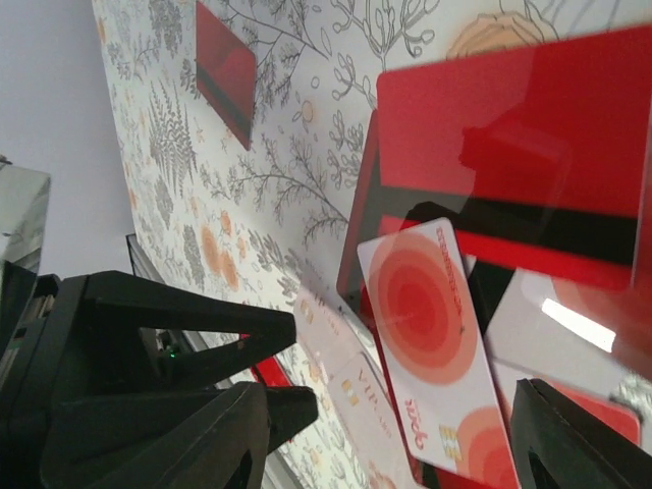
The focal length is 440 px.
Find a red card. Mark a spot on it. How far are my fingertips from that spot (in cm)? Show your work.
Where the fingertips would meet: pixel (394, 404), depth ≈ 9.5 cm
Red card: pixel (514, 126), depth ≈ 10.8 cm
Ahead = object depth - fingertip depth = 10.8 - 9.5 = 1.3 cm
Right of the fingertips ≈ 3.0 cm
Down from the fingertips ≈ -6.4 cm
Straight-line distance = √(ahead² + right² + down²) = √(1.3² + 3.0² + (-6.4)²) = 7.2 cm
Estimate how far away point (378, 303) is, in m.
0.170
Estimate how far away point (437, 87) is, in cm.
12.5
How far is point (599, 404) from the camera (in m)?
0.106
